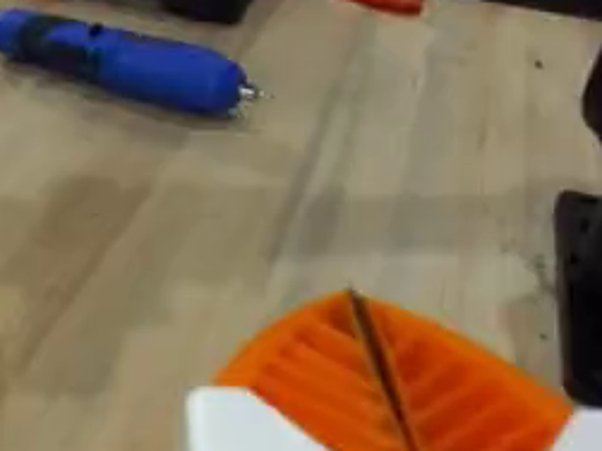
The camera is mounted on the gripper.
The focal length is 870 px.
From this vantage point, how far off is pixel (10, 99)?
61.6cm

depth of pixel (358, 152)
63.7cm

Compared with pixel (332, 125), is pixel (560, 272) farther from the camera?
No

Checking: how far is pixel (408, 411) from my camera right now?
13.5cm

How far are pixel (560, 272) and pixel (332, 125) from each other?
20.4cm

How far is pixel (10, 99) located from pixel (418, 433)?
54.8cm

